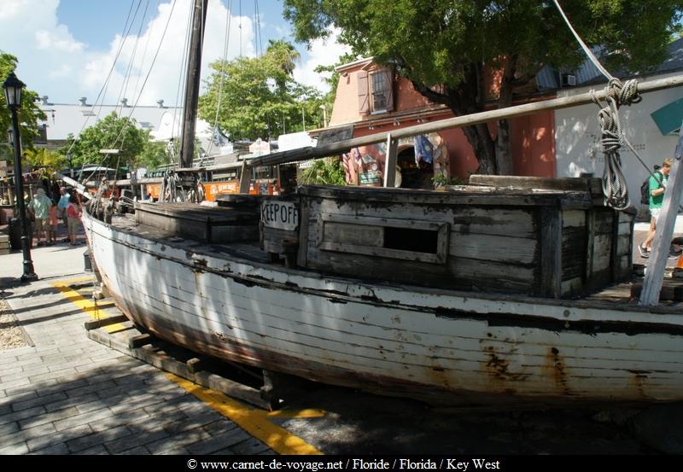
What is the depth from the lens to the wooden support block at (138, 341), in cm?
581.4
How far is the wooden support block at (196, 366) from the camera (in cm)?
494.5
